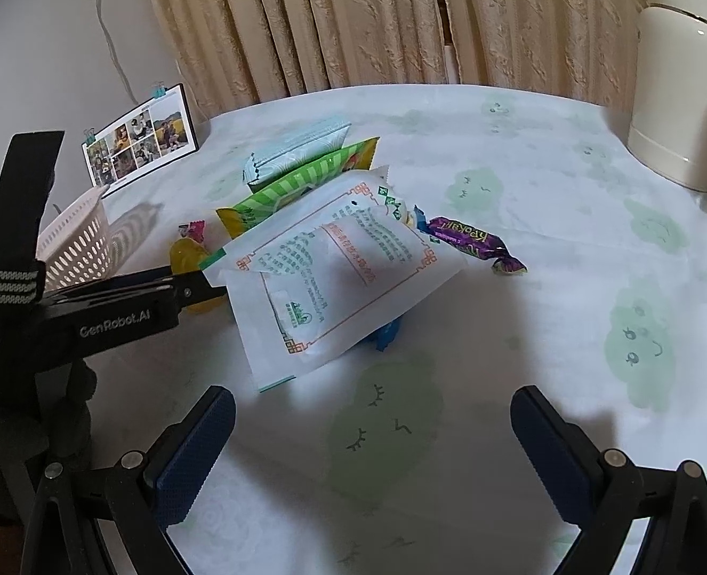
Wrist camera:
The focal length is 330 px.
(1) Please tell me the depth of the point at 354,157 as seen from the camera.
a: 44.9 cm
b: 16.2 cm
c: 22.7 cm
d: 31.9 cm
Solution: b: 16.2 cm
(2) What distance is the point at 264,315 from the camera at?
a: 6.4 cm
b: 30.4 cm
c: 66.2 cm
d: 14.0 cm
Solution: d: 14.0 cm
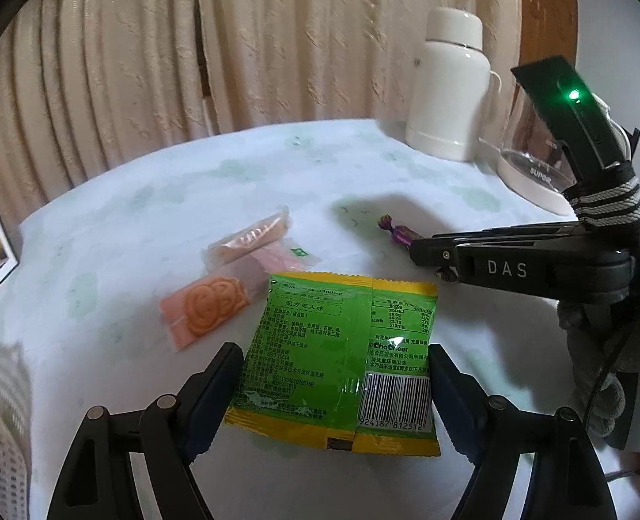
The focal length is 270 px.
(3) Please tell me the depth of the point at 170,176 as seen from the camera.
a: 11.1 cm
b: 57.4 cm
c: 33.2 cm
d: 19.2 cm
Solution: c: 33.2 cm
(4) What distance is the point at 243,475 from the camera at?
a: 9.5 cm
b: 20.0 cm
c: 4.5 cm
d: 2.2 cm
Solution: a: 9.5 cm
